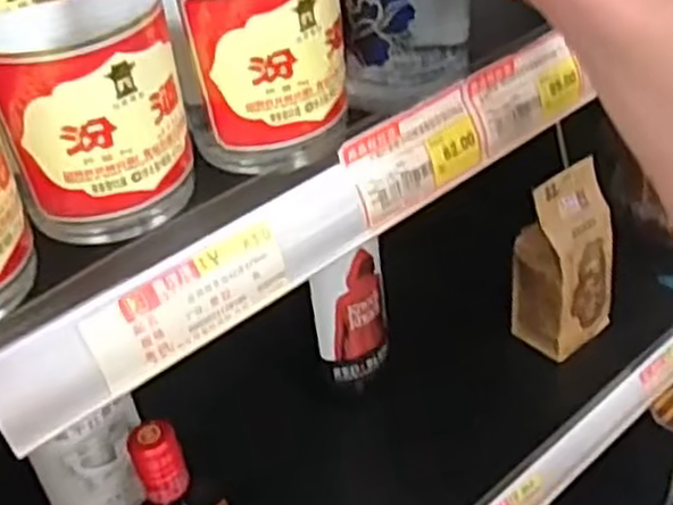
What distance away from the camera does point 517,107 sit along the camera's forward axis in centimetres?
38.1

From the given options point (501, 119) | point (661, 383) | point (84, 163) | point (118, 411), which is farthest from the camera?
point (661, 383)

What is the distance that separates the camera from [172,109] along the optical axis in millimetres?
311

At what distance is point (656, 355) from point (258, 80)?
1.537ft

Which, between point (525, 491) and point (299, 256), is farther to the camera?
point (525, 491)

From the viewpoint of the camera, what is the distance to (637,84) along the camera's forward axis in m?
0.305

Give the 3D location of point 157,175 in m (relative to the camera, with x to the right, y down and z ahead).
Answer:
(-0.067, -0.029, 0.313)

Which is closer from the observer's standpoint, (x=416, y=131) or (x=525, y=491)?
(x=416, y=131)

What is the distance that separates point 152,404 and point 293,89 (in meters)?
0.325

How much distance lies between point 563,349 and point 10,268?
0.492 meters

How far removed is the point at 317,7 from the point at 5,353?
165 millimetres

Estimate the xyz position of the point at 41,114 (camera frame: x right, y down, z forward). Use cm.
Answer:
(-10.0, -4.7, 28.3)

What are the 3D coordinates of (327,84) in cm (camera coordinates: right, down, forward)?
(-0.3, -6.7, 33.6)

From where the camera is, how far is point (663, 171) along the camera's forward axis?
12.86 inches

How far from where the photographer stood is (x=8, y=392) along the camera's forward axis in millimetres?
264

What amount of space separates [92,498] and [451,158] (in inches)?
12.77

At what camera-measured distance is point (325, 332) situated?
2.005ft

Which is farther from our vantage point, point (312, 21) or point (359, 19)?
point (359, 19)

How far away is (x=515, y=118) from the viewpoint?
0.381m

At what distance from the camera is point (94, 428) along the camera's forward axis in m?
0.500

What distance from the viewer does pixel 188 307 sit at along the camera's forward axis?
0.971ft

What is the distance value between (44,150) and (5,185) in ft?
0.069

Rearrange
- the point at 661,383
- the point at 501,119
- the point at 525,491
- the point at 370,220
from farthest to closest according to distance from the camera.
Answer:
the point at 661,383
the point at 525,491
the point at 501,119
the point at 370,220
